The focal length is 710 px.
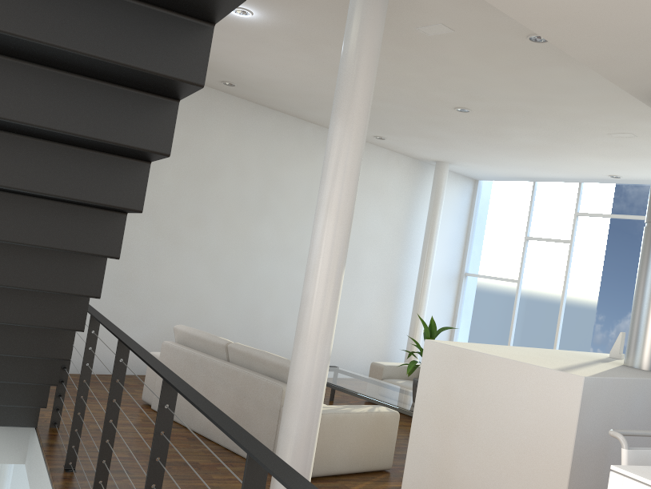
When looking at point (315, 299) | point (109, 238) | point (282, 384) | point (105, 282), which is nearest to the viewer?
point (109, 238)

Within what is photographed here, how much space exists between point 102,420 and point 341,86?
2554 mm

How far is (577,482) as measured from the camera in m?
2.60

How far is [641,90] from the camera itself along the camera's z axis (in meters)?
3.49

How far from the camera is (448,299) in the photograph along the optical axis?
8.27 meters

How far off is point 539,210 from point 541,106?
316 centimetres

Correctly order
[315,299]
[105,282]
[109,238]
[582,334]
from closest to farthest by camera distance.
1. [109,238]
2. [315,299]
3. [105,282]
4. [582,334]

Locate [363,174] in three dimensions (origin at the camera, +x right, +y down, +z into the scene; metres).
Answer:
(0.38, -0.71, 7.17)

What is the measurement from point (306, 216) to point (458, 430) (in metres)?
3.99

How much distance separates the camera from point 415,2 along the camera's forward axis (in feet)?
11.2

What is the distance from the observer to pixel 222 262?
6118 mm

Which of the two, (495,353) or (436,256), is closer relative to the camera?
(495,353)

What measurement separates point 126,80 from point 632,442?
2.40 m

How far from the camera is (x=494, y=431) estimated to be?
110 inches

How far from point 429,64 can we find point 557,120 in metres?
1.33

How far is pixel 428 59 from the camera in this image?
4223mm

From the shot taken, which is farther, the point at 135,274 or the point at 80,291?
the point at 135,274

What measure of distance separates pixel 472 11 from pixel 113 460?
276 cm

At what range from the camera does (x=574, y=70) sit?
157 inches

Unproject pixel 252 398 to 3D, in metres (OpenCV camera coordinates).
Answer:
(-0.40, 0.83, 3.83)

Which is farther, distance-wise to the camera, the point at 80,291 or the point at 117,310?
the point at 117,310

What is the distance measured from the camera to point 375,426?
390cm

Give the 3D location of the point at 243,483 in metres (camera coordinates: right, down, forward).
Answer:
(-0.16, 0.46, 1.37)
